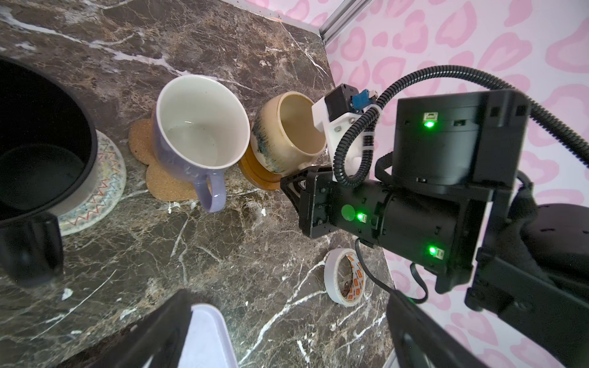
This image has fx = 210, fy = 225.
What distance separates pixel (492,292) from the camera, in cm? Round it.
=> 12
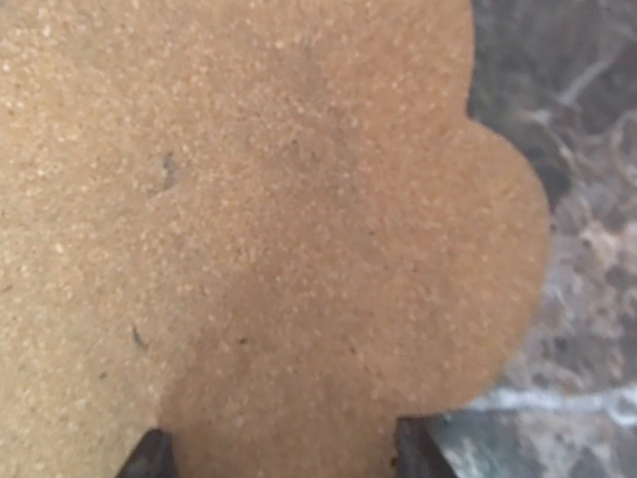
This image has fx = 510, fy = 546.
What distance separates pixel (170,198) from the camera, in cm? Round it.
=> 9
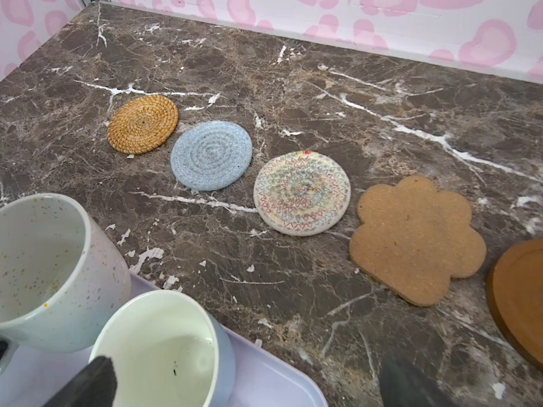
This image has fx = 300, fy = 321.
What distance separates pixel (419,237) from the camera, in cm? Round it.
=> 30
